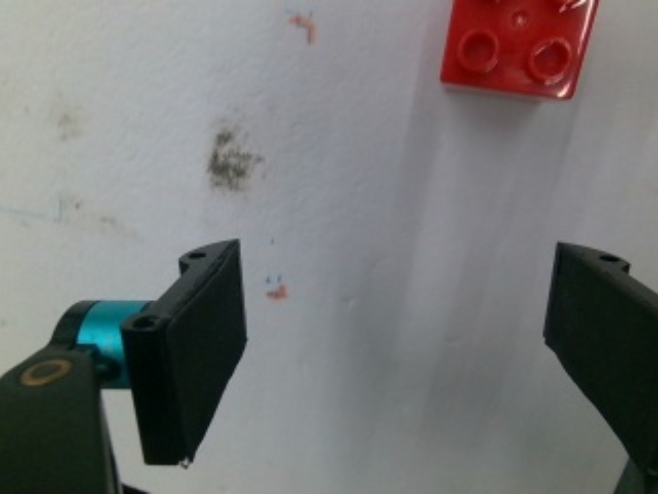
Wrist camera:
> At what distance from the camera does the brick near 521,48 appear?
From the lens, the brick near 521,48 is about 10.1 centimetres away.
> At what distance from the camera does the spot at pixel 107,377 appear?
From the lens, the spot at pixel 107,377 is about 7.8 centimetres away.
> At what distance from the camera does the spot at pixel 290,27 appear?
From the lens, the spot at pixel 290,27 is about 15.4 centimetres away.
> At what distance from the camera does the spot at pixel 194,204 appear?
From the lens, the spot at pixel 194,204 is about 18.3 centimetres away.
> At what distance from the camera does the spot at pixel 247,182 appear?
From the lens, the spot at pixel 247,182 is about 17.4 centimetres away.
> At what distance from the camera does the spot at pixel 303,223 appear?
From the lens, the spot at pixel 303,223 is about 17.2 centimetres away.
